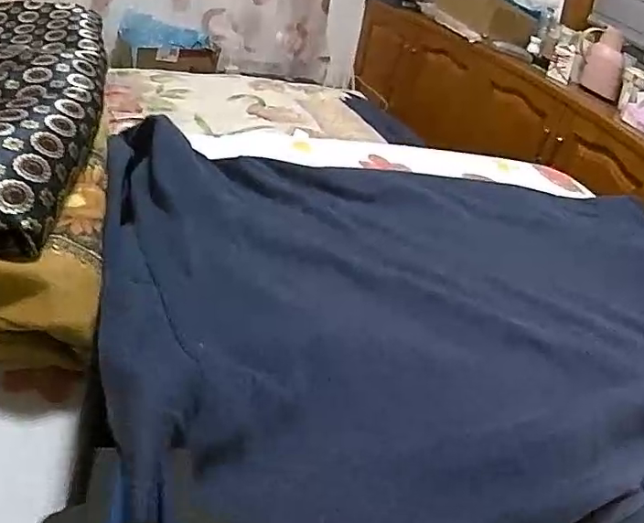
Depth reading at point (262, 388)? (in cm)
about 19.4 cm
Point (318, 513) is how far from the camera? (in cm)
about 16.3 cm
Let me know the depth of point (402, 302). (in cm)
about 27.3 cm
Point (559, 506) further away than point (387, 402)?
no
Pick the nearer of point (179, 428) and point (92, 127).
point (179, 428)
